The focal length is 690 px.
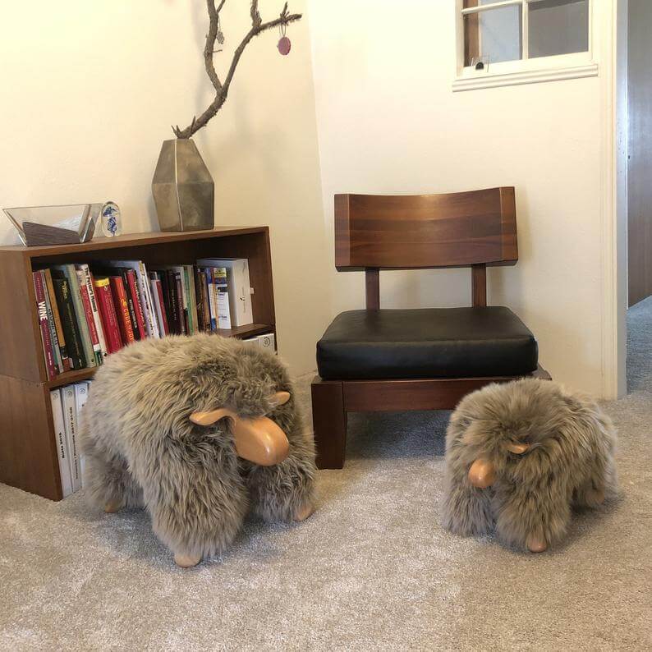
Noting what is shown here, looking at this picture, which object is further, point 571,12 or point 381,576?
point 571,12

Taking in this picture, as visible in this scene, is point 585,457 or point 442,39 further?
point 442,39

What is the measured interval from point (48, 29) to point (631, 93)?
3106 mm

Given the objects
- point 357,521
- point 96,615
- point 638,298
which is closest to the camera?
point 96,615

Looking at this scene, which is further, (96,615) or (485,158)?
(485,158)

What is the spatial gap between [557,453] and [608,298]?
106cm

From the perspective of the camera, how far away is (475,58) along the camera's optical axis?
2449 millimetres

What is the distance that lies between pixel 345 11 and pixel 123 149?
1022mm

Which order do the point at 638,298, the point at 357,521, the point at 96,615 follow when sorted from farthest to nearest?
the point at 638,298, the point at 357,521, the point at 96,615

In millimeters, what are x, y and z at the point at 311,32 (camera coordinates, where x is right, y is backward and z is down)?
(-55, -2646, -1127)

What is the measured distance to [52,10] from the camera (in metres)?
1.90

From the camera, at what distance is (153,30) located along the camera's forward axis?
2.15m

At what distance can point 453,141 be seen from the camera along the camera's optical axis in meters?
2.45

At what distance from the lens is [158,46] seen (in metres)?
2.18

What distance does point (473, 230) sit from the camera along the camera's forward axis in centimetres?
225

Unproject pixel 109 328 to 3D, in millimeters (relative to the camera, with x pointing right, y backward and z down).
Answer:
(-581, -1850, 6)

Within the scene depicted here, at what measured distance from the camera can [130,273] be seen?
190cm

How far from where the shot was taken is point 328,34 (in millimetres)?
2604

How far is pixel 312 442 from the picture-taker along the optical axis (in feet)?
5.41

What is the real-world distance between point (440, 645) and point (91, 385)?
3.14 feet

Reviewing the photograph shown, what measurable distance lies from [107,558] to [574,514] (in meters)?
1.04

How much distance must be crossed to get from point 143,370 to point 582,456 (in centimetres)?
95

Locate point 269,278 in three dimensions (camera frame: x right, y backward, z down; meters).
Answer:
(-0.18, -2.21, -0.15)
